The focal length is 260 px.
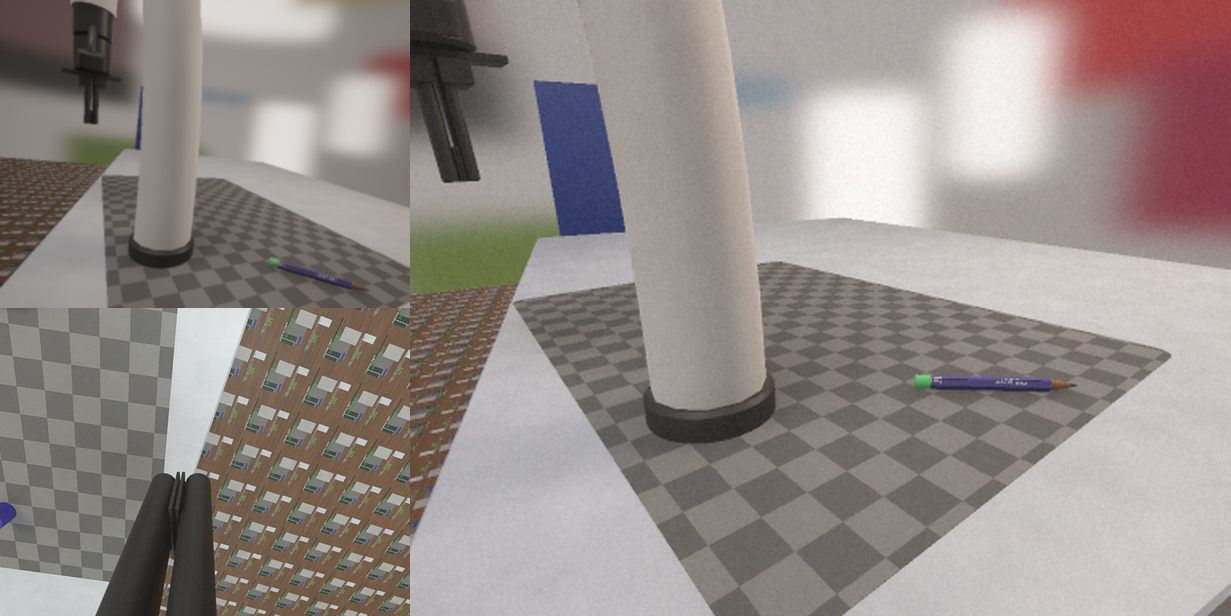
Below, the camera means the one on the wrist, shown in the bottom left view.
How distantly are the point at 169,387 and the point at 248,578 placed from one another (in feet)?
4.19

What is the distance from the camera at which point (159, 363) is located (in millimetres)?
243

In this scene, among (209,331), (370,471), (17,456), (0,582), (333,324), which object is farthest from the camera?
(370,471)

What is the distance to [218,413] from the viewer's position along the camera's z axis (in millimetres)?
1008

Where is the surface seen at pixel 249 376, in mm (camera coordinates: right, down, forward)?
(167, -318, 952)

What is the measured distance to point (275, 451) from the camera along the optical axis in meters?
1.06

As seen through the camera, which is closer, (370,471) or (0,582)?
(0,582)

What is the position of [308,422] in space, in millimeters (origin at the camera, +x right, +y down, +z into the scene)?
(405, -154, 1008)

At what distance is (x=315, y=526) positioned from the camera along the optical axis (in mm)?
1182

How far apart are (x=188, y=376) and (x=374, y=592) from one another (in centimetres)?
156.5

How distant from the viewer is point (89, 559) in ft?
1.10

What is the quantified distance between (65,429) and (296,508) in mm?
1070

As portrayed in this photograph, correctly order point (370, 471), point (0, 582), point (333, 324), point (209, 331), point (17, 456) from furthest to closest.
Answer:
point (370, 471)
point (333, 324)
point (0, 582)
point (17, 456)
point (209, 331)

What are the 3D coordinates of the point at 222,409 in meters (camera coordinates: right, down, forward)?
(0.068, -0.204, 1.002)

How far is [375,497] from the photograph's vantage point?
111.5 centimetres

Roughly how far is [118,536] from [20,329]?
0.24m

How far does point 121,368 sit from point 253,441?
845 millimetres

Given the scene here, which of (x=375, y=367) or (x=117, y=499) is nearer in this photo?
(x=117, y=499)

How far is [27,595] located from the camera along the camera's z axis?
36.4 cm

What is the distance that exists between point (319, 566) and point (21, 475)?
4.389 feet

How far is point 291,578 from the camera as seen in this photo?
129.9 cm
